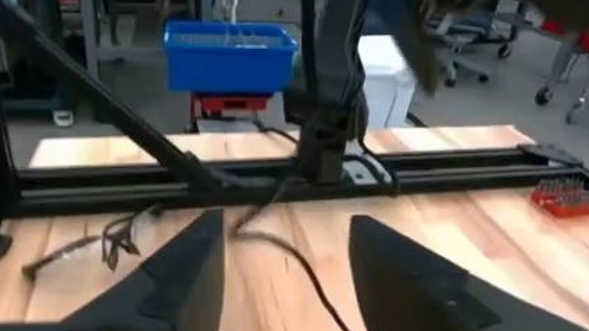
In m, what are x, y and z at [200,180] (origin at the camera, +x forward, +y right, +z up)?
(0.488, -0.104, -0.016)

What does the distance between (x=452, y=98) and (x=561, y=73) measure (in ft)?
2.359

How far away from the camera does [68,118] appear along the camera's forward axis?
2167mm

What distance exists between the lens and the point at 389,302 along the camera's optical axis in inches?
3.37

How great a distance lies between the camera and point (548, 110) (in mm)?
3128

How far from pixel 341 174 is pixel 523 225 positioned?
0.215 metres

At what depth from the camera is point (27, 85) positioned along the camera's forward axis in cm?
214.4

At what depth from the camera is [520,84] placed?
3542 mm

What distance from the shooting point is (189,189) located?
1.641 feet

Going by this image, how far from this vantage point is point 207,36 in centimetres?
196.0

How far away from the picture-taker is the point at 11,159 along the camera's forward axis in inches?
16.87

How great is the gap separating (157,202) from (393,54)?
143.1 cm

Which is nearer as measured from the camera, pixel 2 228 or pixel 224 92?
pixel 2 228

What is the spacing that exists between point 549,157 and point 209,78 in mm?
1445

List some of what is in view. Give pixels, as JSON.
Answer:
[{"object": "loose strand", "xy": [324, 298]}]

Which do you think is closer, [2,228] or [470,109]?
[2,228]

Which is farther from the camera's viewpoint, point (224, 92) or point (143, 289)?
point (224, 92)

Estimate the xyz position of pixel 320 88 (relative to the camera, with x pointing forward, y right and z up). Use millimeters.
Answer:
(479, 26, 81)
